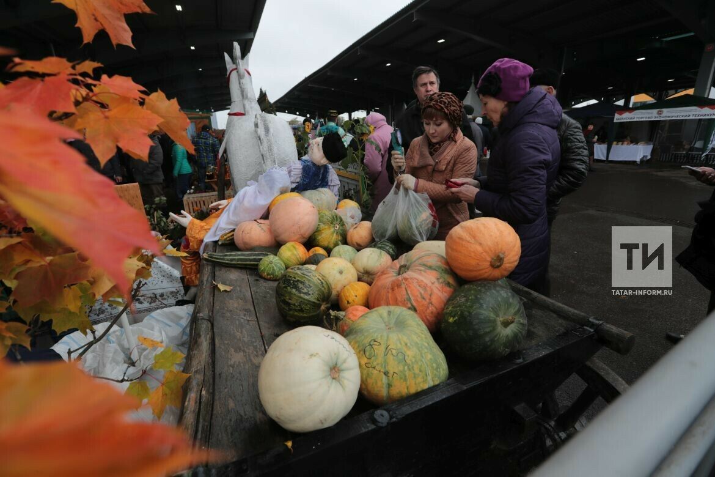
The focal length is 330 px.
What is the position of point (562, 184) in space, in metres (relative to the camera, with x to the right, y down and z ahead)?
(1.46, -0.38, 2.35)

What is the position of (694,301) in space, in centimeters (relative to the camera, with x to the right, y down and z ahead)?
(358, 67, 352)

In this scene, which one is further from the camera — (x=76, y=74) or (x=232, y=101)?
(x=232, y=101)

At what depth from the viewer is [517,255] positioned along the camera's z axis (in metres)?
1.49

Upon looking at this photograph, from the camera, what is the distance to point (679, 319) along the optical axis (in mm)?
3244

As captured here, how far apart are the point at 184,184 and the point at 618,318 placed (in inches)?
317

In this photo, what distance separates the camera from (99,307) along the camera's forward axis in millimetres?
2736

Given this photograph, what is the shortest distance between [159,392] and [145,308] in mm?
2082

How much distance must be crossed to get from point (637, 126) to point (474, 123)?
22.6 metres

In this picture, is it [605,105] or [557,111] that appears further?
[605,105]

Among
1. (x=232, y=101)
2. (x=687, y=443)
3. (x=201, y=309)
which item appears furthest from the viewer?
(x=232, y=101)

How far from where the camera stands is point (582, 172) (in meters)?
2.30

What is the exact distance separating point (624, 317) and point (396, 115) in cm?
2033

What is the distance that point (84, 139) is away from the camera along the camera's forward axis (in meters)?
0.58

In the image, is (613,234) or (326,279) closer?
(326,279)

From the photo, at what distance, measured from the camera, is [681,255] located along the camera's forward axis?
241 centimetres

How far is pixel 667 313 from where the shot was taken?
335 centimetres

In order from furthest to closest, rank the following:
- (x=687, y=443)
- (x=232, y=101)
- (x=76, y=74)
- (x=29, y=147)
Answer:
(x=232, y=101), (x=76, y=74), (x=687, y=443), (x=29, y=147)

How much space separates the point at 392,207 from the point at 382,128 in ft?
5.69

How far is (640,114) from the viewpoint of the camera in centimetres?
1267

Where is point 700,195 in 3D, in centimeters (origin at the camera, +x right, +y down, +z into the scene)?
(815, -102, 786)

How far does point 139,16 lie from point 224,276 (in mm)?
12417

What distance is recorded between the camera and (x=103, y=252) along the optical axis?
0.88 feet
